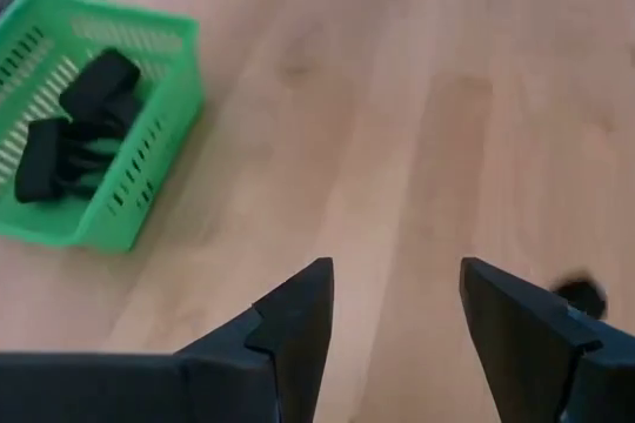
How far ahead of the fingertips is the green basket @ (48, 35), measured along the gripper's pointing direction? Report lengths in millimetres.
Around 174mm to go.
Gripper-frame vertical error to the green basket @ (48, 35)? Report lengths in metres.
You'd move 0.081m up.
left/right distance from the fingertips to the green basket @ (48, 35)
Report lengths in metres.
Something like 0.217m to the left.
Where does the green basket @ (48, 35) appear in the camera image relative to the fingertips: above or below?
In the camera image, the green basket @ (48, 35) is above the fingertips.
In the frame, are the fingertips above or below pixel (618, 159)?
The fingertips appear below pixel (618, 159) in the frame.
